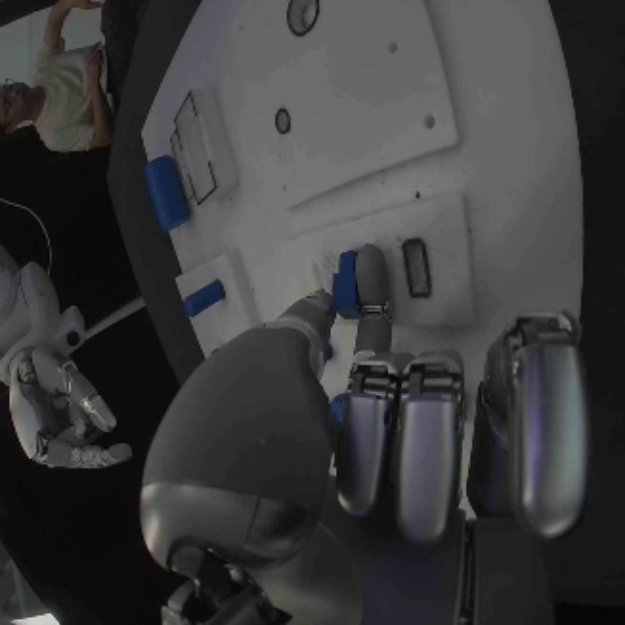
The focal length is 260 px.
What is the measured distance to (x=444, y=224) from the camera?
0.10 meters

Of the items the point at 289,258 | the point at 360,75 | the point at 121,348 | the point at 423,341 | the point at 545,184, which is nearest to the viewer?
the point at 545,184

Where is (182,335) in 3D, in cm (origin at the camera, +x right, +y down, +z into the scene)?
(-23.3, 3.1, 43.4)

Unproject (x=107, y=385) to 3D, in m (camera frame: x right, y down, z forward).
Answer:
(-0.908, 0.244, 0.933)

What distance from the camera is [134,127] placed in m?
0.30

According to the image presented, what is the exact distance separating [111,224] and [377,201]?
1.32 metres

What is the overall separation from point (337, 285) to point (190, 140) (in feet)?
0.53

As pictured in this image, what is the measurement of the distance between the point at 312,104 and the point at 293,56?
0.03m

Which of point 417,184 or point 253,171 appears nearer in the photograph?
point 417,184

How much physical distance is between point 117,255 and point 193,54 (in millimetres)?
1152

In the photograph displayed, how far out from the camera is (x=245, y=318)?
0.753 feet

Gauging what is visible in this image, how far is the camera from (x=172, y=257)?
0.34 meters

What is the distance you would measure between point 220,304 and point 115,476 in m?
1.14

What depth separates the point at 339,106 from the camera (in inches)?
4.45

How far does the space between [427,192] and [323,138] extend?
0.187 feet

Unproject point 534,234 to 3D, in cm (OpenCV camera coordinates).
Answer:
(9.4, -2.8, 8.4)

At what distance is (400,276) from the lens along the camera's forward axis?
0.13 m

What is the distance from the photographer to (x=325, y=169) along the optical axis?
0.431 ft

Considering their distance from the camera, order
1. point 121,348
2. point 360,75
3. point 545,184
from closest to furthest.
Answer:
point 545,184 < point 360,75 < point 121,348

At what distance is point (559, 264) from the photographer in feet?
0.26

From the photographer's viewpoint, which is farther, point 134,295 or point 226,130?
point 134,295

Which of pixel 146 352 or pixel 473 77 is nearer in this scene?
pixel 473 77

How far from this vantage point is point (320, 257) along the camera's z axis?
155 mm
